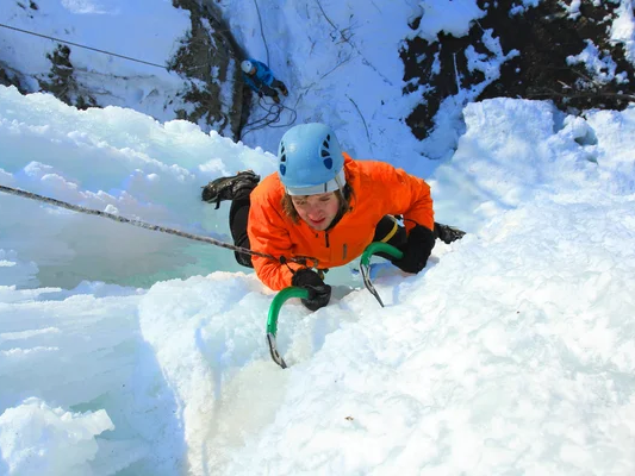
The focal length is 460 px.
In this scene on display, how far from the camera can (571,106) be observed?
5.28 meters

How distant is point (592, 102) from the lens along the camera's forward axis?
5.19 metres

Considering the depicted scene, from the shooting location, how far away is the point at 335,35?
5988 mm

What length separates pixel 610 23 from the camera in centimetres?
517

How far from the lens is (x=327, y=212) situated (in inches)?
83.2

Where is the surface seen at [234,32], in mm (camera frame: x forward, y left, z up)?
(6190, 1120, 2769)

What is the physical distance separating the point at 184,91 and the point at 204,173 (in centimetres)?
267

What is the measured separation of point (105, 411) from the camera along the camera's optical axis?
1.56m

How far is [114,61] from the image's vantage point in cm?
559

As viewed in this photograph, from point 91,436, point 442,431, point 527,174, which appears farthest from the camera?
point 527,174

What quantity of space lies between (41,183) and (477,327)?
2481mm

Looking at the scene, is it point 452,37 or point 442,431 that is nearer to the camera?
point 442,431

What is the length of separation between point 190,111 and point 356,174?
4447 mm

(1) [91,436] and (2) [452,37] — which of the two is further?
(2) [452,37]

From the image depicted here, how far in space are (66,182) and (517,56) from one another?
5.20m

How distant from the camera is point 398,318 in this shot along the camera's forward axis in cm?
165

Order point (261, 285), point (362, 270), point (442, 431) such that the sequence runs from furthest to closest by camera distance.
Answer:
1. point (261, 285)
2. point (362, 270)
3. point (442, 431)

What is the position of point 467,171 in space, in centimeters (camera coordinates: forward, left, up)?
(533, -177, 78)

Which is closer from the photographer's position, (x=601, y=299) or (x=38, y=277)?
(x=601, y=299)

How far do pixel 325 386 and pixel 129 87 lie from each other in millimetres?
5483

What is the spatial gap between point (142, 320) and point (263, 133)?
469 centimetres

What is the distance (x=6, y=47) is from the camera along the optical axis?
18.1 ft

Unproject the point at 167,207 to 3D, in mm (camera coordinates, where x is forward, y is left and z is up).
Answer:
(3344, 1086, 220)
